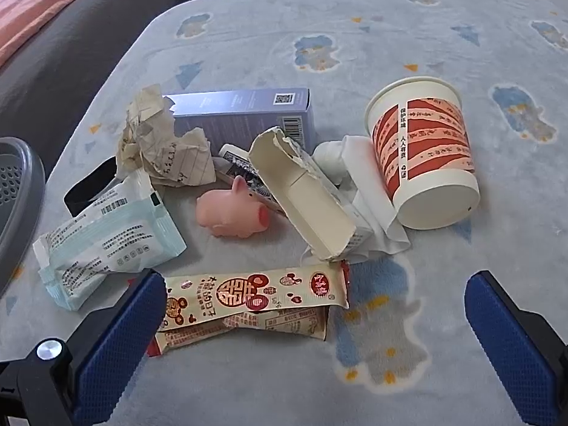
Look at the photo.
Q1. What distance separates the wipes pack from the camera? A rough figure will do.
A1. 22 centimetres

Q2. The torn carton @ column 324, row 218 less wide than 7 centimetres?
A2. Yes

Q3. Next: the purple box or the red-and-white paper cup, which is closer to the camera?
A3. The red-and-white paper cup

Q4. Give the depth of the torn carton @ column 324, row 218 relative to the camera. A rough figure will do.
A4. 20 centimetres

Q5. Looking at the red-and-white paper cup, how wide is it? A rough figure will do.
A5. 6 centimetres

